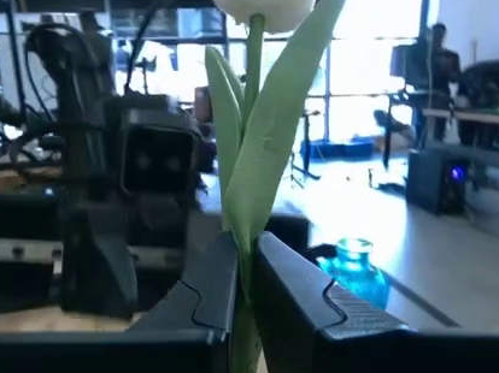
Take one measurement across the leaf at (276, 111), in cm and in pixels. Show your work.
True size ~ 1.2 cm
Opposite edges: (255, 104), (298, 119)
Size in the image = sqrt((298 - 255)**2 + (119 - 104)**2) = 46 px
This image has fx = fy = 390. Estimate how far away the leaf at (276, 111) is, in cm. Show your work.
Depth = focal length * true size / size in the image = 390 * 1.2 / 46 = 10.2 cm
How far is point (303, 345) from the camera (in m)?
0.07
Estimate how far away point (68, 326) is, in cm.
54.1
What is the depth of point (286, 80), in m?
0.10
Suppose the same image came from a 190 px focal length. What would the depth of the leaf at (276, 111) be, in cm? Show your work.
Depth = focal length * true size / size in the image = 190 * 1.2 / 46 = 5.0 cm
